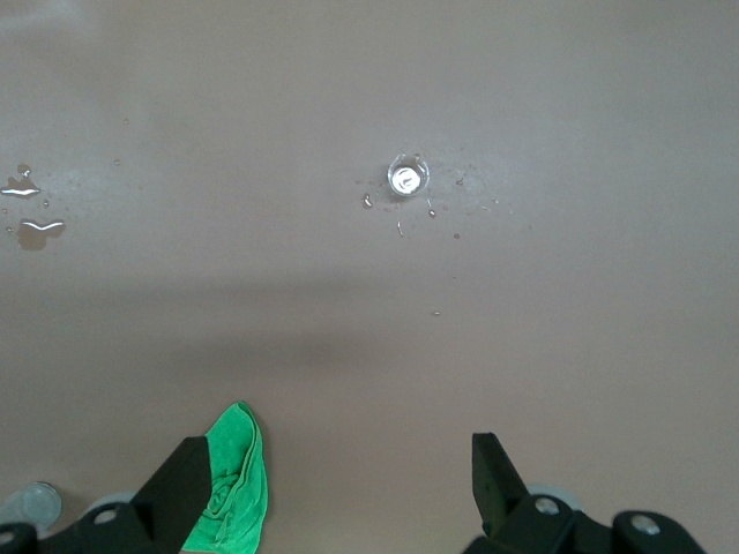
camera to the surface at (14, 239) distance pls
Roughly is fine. Somewhere near 63 cm.
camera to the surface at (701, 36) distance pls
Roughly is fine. Somewhere near 57 cm.
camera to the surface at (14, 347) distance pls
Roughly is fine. Somewhere near 66 cm.
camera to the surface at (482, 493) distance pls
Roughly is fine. Somewhere near 13 cm.
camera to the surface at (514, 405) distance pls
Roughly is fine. Somewhere near 65 cm.
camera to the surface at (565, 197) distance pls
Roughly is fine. Somewhere near 60 cm.
